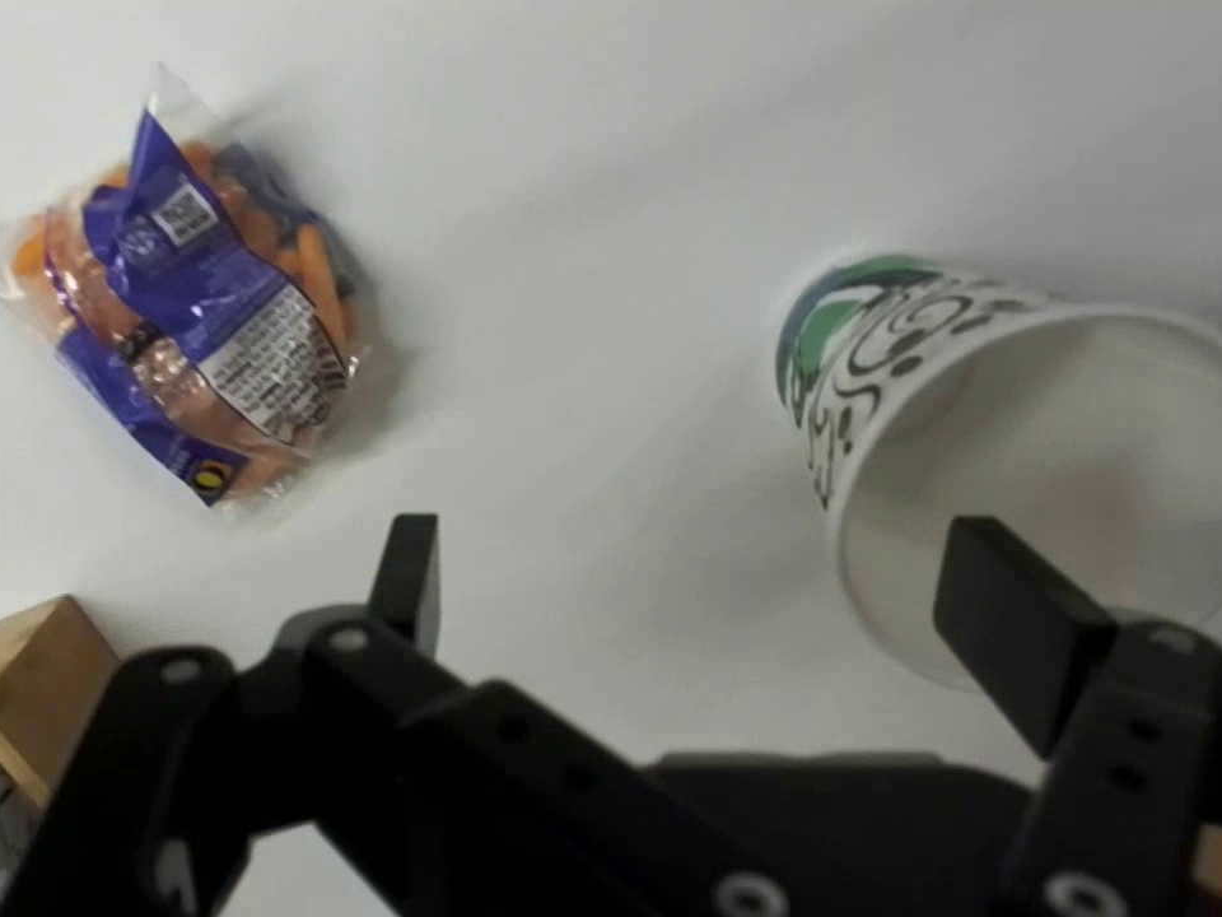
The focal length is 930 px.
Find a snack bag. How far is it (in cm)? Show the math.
Pixel: (168, 275)
Edge pixels: (87, 182), (321, 427)
Size in the image = √((321 − 87)² + (427 − 182)²) = 339 px
Physical size ≈ 9.1 cm
Distance = focal length × physical size / size in the image = 930 × 9.1 / 339 = 25.0 cm
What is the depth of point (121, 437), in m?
0.31
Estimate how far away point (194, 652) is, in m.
0.11
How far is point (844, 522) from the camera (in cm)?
19.1
